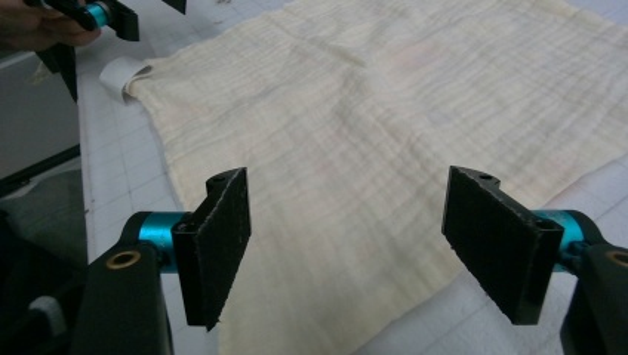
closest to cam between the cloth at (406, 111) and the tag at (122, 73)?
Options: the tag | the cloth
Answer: the cloth
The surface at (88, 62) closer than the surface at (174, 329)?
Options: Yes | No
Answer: No
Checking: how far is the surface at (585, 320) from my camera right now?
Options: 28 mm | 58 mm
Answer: 58 mm
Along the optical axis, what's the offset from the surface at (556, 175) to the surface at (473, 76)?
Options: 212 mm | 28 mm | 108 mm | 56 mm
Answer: 56 mm
